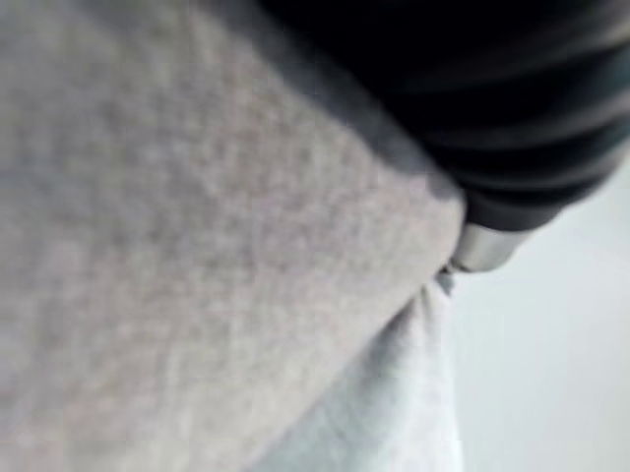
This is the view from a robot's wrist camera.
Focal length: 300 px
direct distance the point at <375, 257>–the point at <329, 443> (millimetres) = 43
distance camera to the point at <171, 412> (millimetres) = 47
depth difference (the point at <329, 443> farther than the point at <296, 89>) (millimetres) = 20
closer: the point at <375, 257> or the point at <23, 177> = point at <23, 177>
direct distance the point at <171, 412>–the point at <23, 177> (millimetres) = 38
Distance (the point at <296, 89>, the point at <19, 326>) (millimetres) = 48
